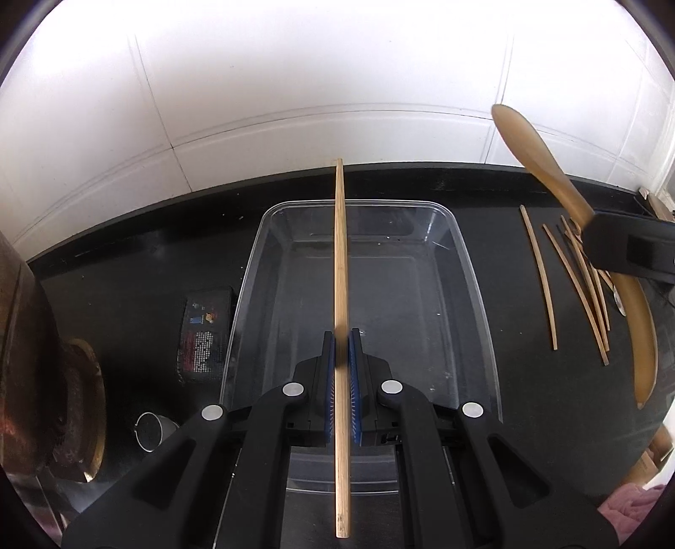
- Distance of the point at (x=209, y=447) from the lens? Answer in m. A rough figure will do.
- Approx. 0.05 m.
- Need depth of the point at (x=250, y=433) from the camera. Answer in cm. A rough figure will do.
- Approx. 6 cm.
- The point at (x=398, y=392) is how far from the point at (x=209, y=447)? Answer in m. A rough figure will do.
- Approx. 0.06 m.
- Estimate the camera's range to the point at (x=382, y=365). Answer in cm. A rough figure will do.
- Approx. 9 cm.
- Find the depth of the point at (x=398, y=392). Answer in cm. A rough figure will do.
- Approx. 8 cm.
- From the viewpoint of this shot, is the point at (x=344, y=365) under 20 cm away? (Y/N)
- Y.
